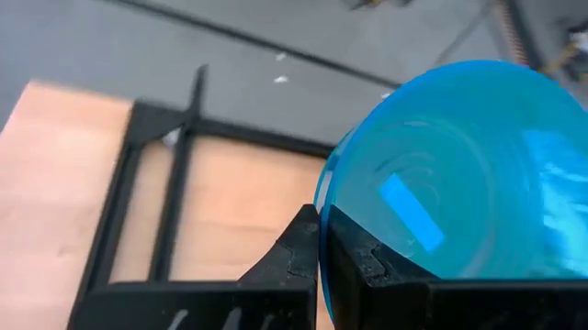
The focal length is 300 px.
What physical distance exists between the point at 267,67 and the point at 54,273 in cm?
142.7

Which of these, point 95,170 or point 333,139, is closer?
point 95,170

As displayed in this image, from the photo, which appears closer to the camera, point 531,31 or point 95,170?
point 95,170

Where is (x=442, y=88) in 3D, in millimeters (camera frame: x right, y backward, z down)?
(62, -125, -34)

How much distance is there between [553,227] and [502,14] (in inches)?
138.67

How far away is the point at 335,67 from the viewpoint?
5.677 ft

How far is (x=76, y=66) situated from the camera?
1211 millimetres

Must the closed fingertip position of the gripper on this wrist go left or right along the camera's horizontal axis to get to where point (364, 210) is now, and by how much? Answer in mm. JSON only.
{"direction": "right", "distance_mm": 21}

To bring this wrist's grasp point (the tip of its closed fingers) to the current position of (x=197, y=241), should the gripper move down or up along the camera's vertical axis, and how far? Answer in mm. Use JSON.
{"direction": "down", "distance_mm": 65}

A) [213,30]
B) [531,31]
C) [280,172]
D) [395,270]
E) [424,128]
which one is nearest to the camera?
[395,270]

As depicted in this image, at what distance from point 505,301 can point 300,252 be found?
41 millimetres

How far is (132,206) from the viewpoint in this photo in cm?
31.9

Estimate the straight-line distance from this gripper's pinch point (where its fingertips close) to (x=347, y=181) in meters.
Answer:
0.026

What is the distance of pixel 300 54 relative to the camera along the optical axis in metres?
1.675

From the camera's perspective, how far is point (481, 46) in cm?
242.0

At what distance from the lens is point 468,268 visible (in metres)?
0.150

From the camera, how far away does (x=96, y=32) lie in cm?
130.0

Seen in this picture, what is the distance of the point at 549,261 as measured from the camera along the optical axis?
0.142 m

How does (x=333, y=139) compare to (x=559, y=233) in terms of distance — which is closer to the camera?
(x=559, y=233)

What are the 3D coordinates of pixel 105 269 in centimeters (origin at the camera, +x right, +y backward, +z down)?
(-18.5, -28.4, 9.9)

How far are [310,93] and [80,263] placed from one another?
141.5 cm

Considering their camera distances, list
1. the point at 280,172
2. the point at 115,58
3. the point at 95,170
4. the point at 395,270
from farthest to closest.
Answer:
the point at 115,58 > the point at 280,172 > the point at 95,170 > the point at 395,270

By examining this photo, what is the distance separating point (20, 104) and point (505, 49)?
321.5 cm

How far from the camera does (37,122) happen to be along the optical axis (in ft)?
1.073

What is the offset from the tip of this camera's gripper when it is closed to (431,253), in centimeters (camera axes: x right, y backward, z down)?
(5.7, -3.7, 2.4)

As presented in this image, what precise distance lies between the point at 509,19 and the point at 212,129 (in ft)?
11.393

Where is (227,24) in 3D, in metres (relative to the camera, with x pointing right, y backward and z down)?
(-0.367, -1.572, -0.765)
